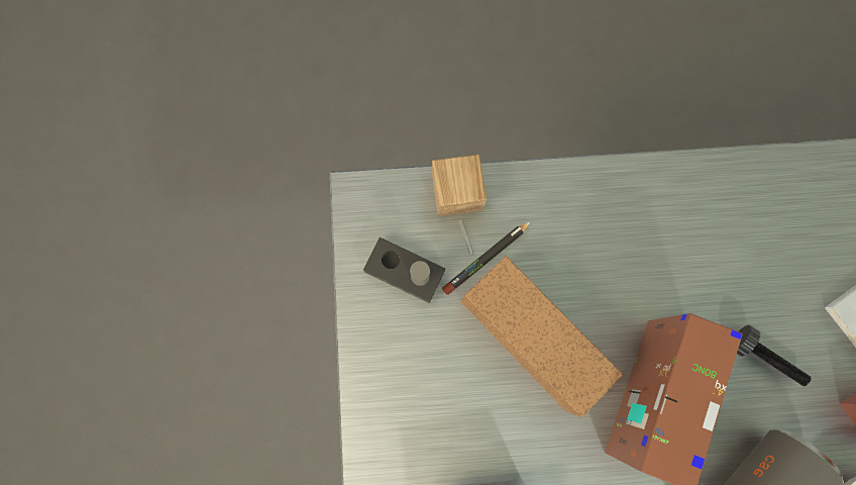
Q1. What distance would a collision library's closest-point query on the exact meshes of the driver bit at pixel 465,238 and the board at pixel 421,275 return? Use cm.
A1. 2.8 centimetres

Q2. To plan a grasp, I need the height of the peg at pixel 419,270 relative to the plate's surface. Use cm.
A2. 3.8 centimetres

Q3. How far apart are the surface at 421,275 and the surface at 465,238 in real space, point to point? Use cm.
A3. 8.0 centimetres

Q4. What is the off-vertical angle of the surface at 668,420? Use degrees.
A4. 90°

